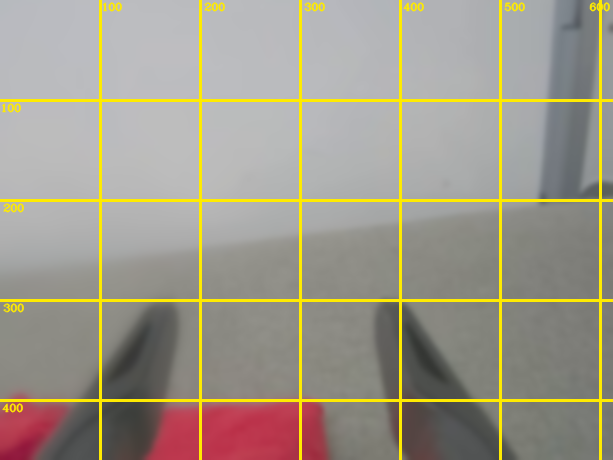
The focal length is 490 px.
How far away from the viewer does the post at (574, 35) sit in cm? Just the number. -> 49.5
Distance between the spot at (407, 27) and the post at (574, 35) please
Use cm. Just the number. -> 16.5
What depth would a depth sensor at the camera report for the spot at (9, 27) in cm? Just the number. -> 47.7
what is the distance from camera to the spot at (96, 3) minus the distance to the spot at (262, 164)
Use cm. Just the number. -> -9.7
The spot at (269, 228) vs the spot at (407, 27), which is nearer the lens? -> spot at (407, 27)
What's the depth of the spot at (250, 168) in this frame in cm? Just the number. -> 56.8
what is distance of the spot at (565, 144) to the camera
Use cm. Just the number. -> 55.4
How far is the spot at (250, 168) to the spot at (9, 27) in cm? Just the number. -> 29.6
